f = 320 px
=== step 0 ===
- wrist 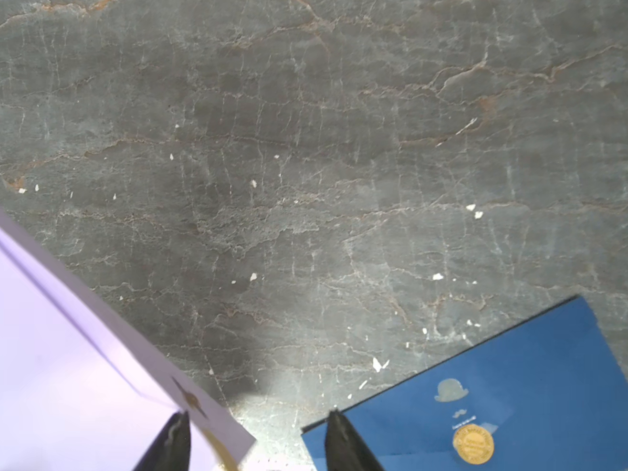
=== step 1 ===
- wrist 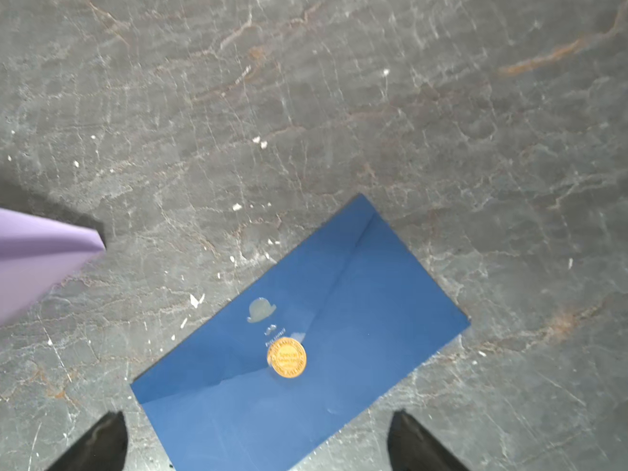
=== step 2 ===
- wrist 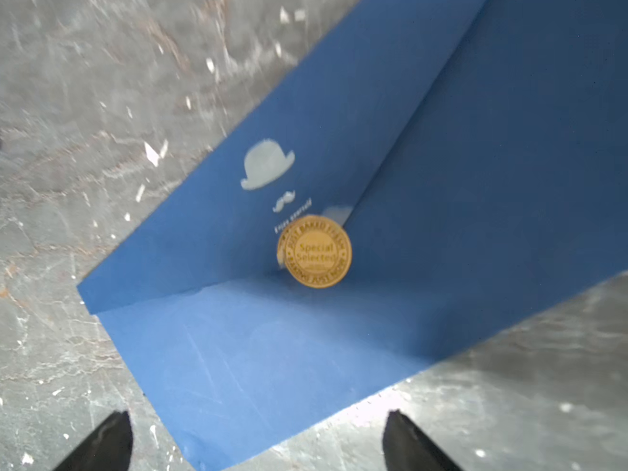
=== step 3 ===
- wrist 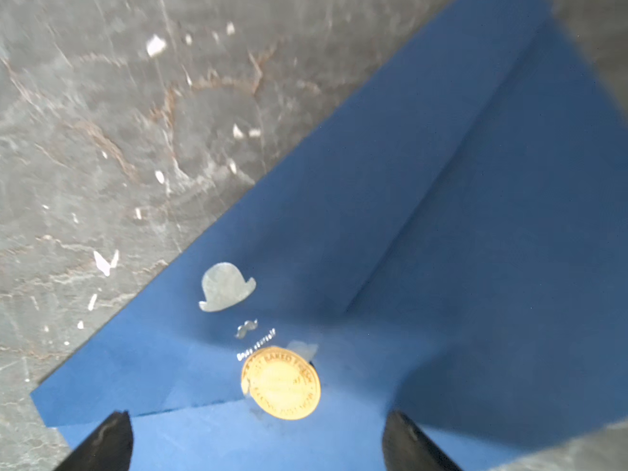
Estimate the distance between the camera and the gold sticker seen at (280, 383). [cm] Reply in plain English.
I'd estimate 11.0 cm.
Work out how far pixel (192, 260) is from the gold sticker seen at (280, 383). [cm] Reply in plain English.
Roughly 5.1 cm.
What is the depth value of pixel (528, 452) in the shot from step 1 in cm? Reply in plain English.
Approximately 21.9 cm.
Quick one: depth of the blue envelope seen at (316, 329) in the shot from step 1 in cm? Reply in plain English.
Roughly 23.1 cm from the viewpoint.
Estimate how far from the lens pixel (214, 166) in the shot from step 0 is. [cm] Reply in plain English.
I'd say 24.9 cm.
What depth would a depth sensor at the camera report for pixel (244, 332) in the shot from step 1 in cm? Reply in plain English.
Roughly 22.9 cm.
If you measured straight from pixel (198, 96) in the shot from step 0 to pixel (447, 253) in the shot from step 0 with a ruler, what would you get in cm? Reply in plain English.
22.5 cm or so.
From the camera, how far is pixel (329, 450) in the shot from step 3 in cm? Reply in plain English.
11.2 cm.
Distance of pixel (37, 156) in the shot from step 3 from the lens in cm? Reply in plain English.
It's roughly 10.9 cm from the lens.
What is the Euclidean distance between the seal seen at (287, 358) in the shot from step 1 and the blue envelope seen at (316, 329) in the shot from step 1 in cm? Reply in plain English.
Looks like 2.8 cm.
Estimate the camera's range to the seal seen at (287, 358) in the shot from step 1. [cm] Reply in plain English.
I'd estimate 22.6 cm.
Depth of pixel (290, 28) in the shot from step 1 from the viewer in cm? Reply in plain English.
Around 27.3 cm.
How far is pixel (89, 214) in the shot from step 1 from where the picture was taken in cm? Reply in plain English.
Close to 24.6 cm.
